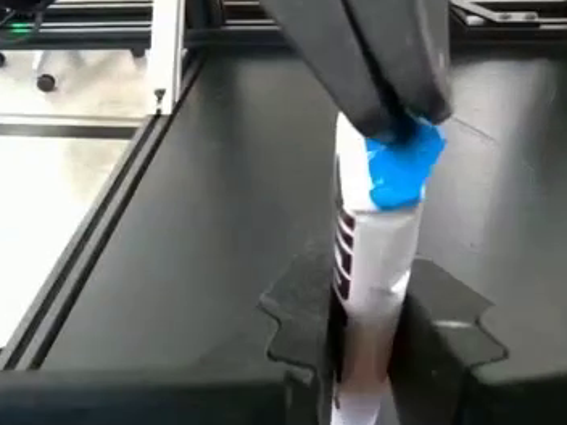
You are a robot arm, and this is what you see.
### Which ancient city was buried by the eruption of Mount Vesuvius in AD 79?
Pompeii

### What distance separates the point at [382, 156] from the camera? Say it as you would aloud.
sixty-nine millimetres

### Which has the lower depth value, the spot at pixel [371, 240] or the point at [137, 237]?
the spot at pixel [371, 240]

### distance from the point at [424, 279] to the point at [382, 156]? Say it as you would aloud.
twenty-five millimetres

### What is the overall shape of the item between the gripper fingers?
Long and narrow

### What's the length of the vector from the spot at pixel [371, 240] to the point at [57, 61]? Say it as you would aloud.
two thousand four hundred nine millimetres

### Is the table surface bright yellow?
No, it's dark.

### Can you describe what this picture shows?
A close-up from a robot's gripper shows a slim white package with a blue end and dark markings held over a dark table, with metal framing and a pale floor in the background.

